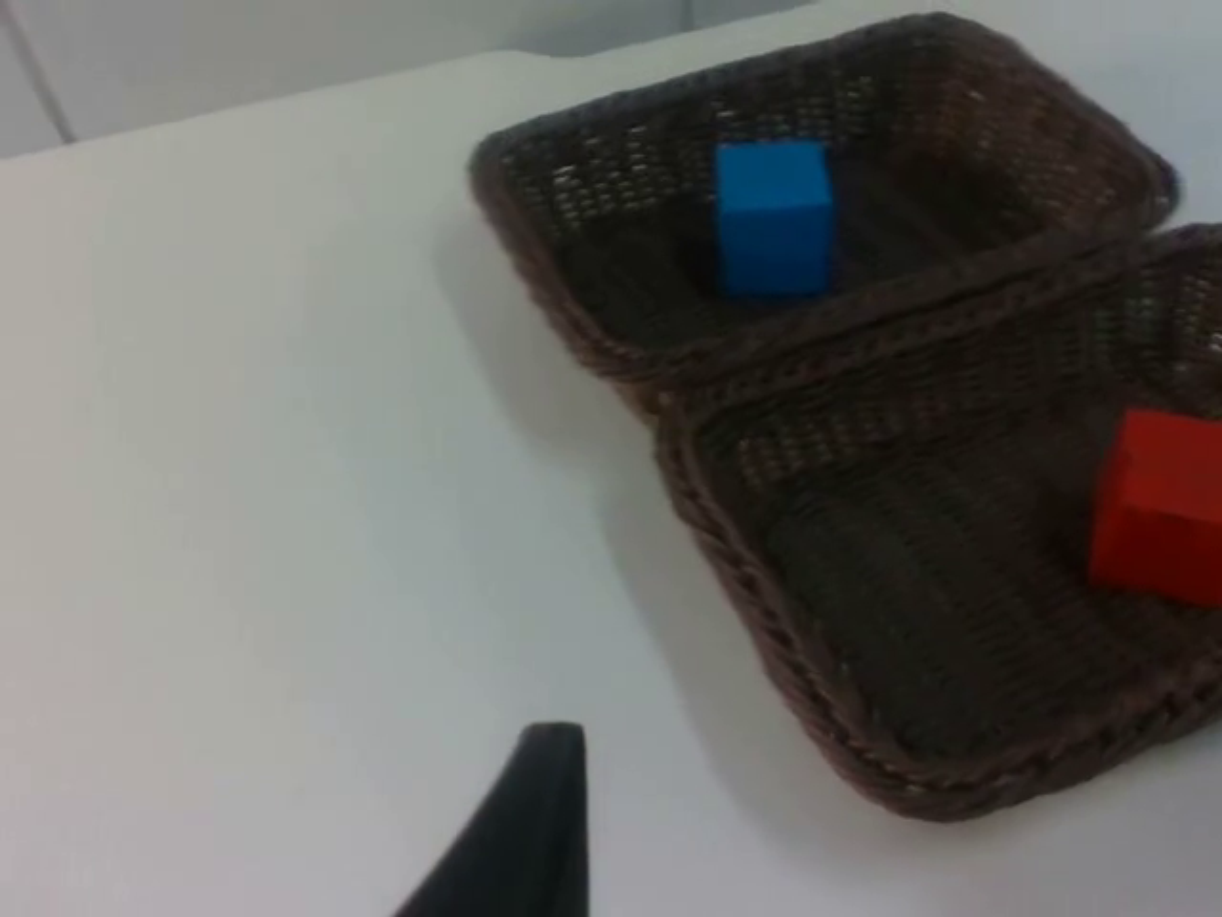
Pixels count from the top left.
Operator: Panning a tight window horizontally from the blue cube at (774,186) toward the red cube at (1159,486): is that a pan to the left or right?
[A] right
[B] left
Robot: [A]
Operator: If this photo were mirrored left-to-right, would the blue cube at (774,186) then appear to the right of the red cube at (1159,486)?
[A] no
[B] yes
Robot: [B]
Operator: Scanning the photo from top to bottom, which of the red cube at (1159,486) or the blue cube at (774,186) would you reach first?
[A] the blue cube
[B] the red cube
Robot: [A]
